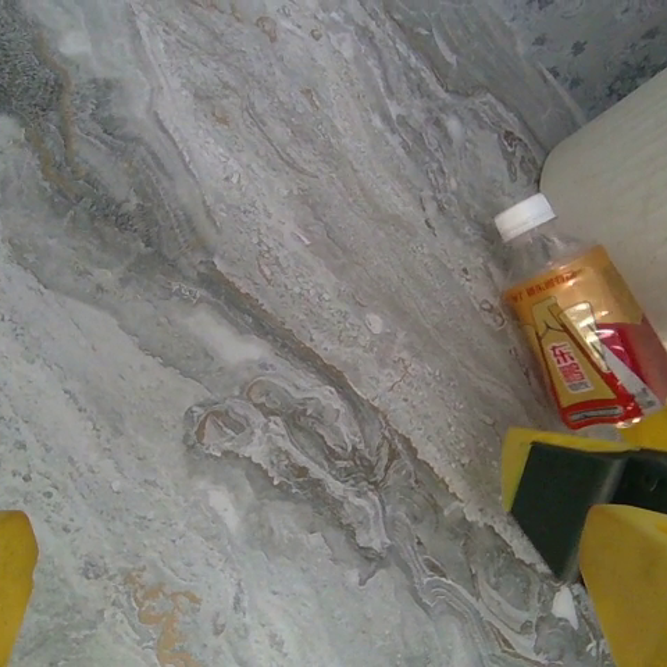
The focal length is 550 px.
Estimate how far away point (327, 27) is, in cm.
31.5
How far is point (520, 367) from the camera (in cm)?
31.9
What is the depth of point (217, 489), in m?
0.199
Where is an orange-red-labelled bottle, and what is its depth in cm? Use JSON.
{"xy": [610, 371], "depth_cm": 29.1}
